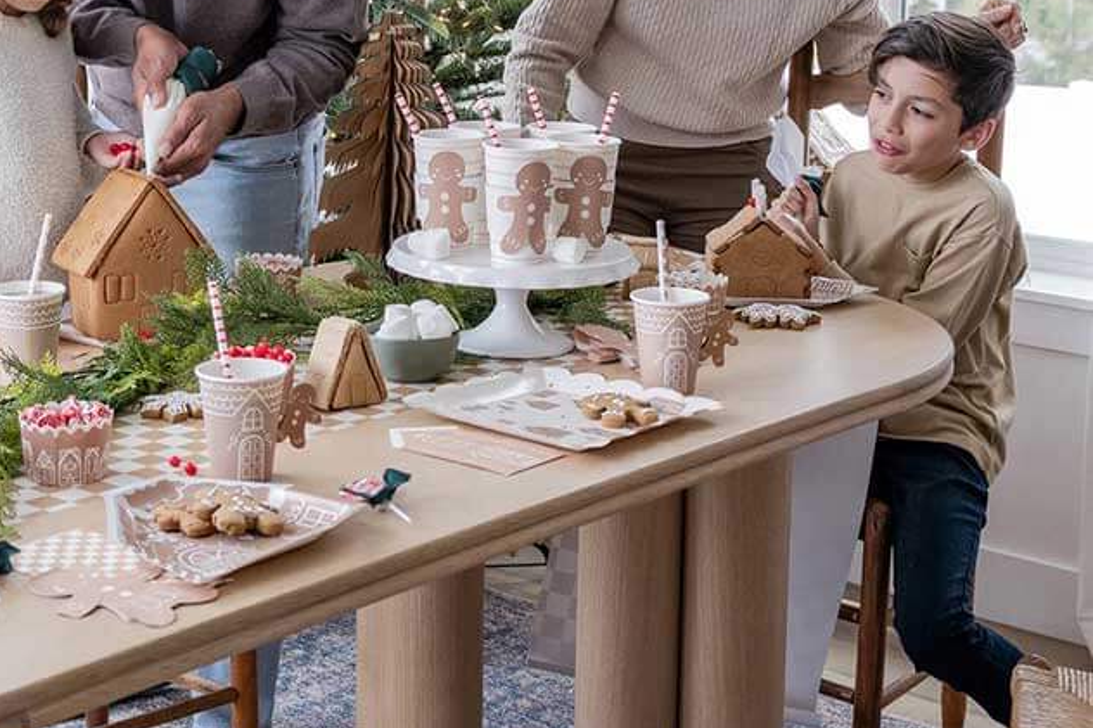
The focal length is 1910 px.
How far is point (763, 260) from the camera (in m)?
2.365
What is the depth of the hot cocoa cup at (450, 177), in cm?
214.8
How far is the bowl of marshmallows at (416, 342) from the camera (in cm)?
204.5
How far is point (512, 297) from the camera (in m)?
2.123
